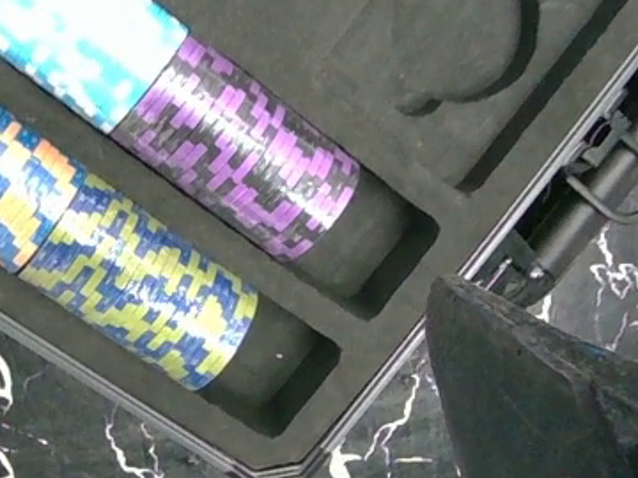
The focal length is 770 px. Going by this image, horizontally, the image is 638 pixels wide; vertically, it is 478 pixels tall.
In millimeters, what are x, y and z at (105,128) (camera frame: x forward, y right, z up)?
(214, -62, 32)

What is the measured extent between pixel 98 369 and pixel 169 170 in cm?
6.9

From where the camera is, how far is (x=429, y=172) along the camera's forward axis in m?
0.252

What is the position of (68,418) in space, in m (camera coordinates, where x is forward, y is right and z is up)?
(0.294, -0.099, -0.071)

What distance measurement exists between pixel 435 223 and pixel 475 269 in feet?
0.071

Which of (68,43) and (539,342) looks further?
(68,43)

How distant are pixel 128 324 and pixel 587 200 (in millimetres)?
177

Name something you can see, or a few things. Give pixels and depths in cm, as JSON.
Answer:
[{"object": "purple roll", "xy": [236, 144], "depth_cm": 21.5}, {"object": "teal chip roll", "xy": [43, 2], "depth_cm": 19.7}, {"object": "blue-yellow roll", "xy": [142, 282], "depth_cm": 22.0}]

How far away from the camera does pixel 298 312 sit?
0.827 ft

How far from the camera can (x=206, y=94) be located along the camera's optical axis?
0.211 m

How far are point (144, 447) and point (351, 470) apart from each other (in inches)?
3.48

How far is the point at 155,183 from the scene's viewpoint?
0.750 ft

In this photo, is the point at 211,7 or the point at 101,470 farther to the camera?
the point at 101,470

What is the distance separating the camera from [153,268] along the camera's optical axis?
222 mm

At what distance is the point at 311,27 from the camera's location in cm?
22.9

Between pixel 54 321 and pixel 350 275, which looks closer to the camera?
pixel 54 321

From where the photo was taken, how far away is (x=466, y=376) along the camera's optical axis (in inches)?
5.20

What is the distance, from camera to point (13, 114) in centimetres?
21.3
